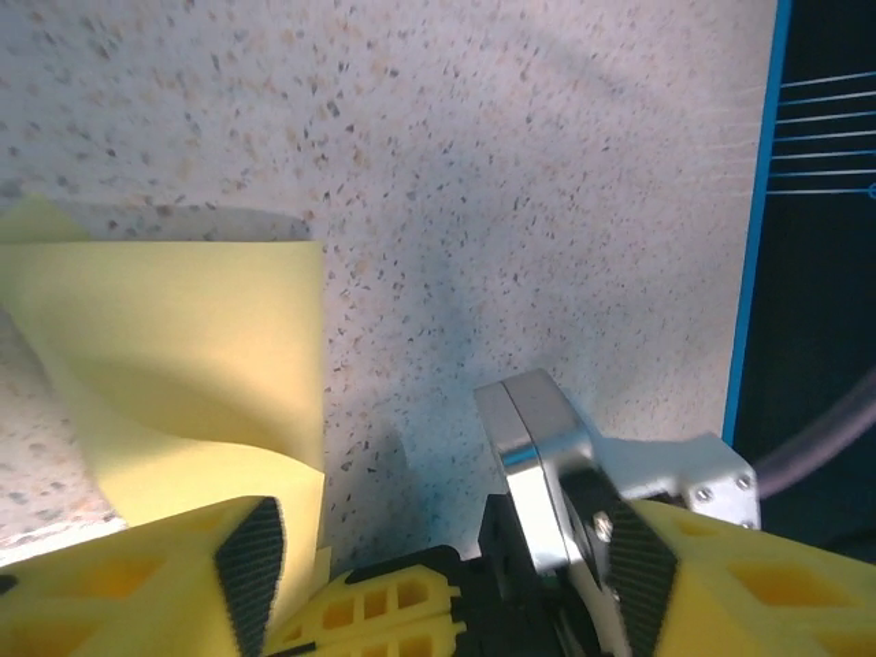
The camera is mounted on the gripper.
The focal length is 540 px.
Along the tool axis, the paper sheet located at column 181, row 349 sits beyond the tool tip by five centimetres.
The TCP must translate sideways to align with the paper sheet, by seven centimetres left.
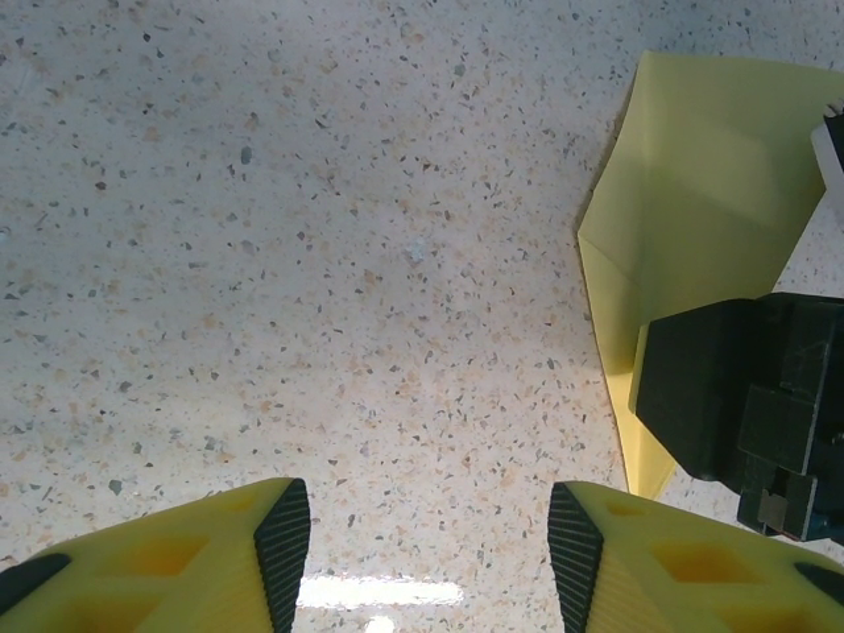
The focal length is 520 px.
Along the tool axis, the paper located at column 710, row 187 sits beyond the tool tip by fifteen centimetres.
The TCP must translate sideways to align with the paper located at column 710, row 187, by twelve centimetres right.
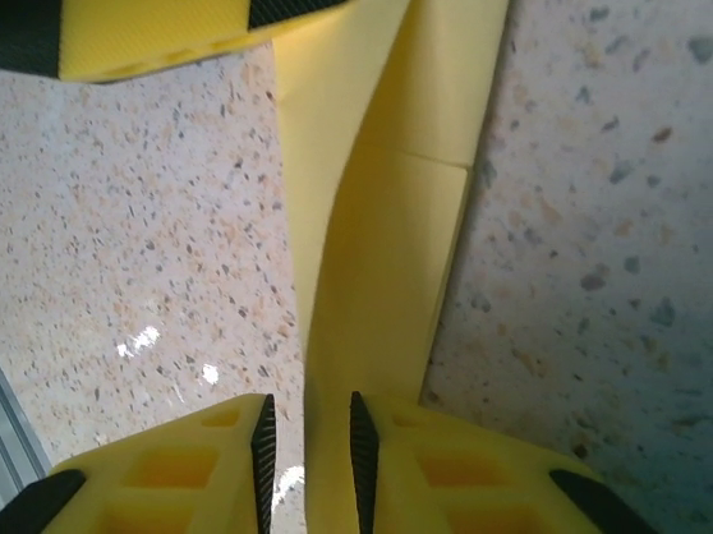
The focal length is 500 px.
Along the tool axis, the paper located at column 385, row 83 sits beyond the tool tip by three centimetres.
